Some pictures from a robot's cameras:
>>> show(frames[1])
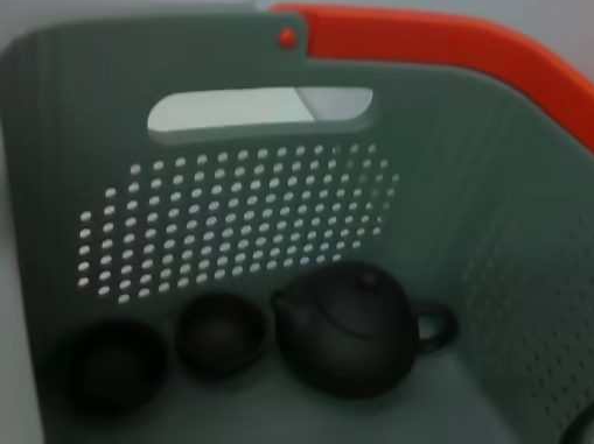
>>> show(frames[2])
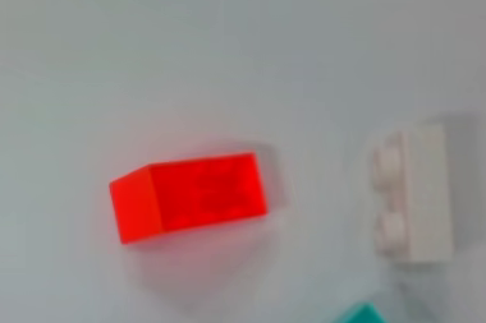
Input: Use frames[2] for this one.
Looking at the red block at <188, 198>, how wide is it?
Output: 16 millimetres.
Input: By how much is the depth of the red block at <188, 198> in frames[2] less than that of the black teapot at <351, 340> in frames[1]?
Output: 186 millimetres.
